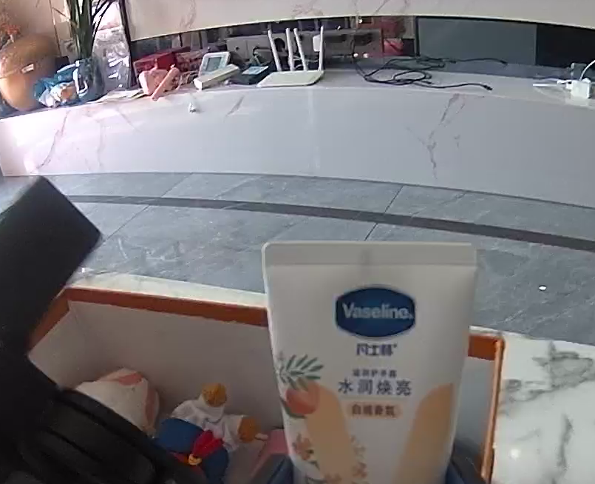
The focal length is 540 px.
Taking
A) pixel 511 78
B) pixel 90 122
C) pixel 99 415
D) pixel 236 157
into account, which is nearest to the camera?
pixel 99 415

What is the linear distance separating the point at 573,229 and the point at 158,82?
1.50 metres

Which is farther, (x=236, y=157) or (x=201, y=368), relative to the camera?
(x=236, y=157)

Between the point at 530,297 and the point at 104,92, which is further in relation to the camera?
the point at 104,92

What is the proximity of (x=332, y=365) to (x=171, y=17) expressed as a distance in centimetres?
217.4

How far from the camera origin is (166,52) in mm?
2076

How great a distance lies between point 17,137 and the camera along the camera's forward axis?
2.35m

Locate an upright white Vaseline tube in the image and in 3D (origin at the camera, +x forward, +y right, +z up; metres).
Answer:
(372, 386), at (0.107, 0.015, -0.029)

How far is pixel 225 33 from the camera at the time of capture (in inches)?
77.47

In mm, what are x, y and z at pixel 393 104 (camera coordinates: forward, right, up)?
(1567, 269, 405)

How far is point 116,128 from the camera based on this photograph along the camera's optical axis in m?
2.07

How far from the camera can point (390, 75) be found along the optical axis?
1669 mm

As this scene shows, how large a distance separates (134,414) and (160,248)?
1271 mm

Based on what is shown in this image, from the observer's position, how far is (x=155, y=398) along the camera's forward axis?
370mm

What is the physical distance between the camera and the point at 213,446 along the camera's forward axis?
30.8 cm

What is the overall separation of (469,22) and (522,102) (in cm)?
40.7

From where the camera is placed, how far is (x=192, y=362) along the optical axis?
0.35m

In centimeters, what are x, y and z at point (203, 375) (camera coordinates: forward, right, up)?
(35.1, -6.2, -8.5)
